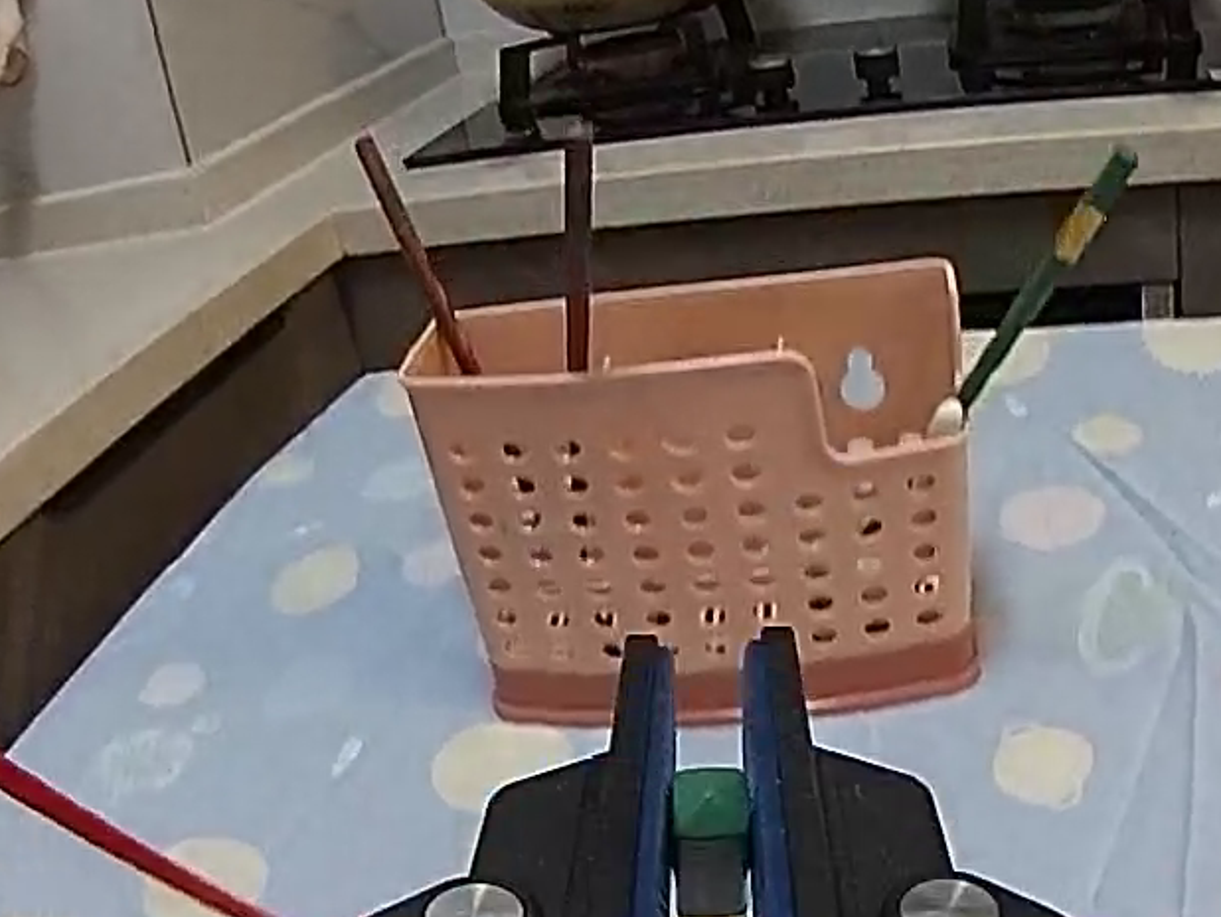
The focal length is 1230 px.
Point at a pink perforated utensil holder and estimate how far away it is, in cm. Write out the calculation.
Pixel: (743, 467)
Opposite edges: (451, 529), (964, 475)
Span in pixels = sqrt((964 - 451)**2 + (529 - 475)**2) = 516 px
True span ~ 17.9 cm
Depth = focal length * true span / span in pixels = 1230 * 17.9 / 516 = 42.7 cm
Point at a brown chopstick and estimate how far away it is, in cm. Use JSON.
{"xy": [425, 271], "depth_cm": 44.2}
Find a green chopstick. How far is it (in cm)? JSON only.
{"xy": [1117, 174], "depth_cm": 34.4}
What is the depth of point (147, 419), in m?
0.77
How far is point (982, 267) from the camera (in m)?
0.92
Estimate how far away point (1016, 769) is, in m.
0.39
